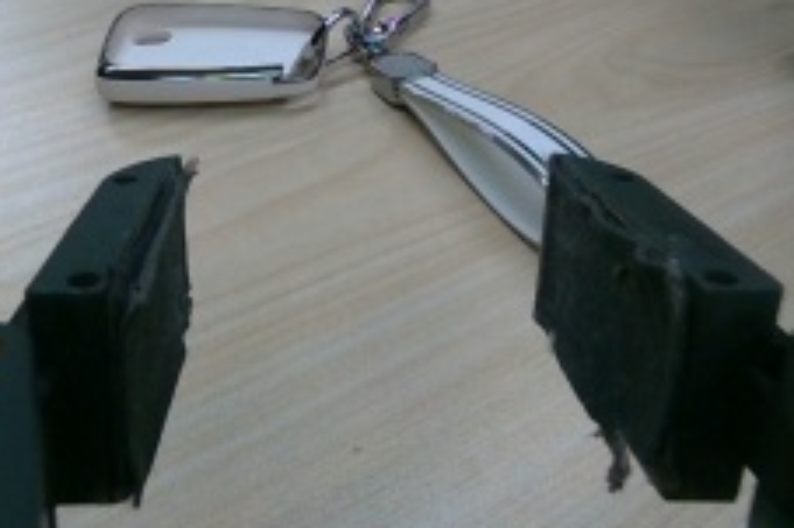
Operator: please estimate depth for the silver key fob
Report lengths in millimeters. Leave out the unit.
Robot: 225
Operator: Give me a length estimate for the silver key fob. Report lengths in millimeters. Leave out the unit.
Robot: 65
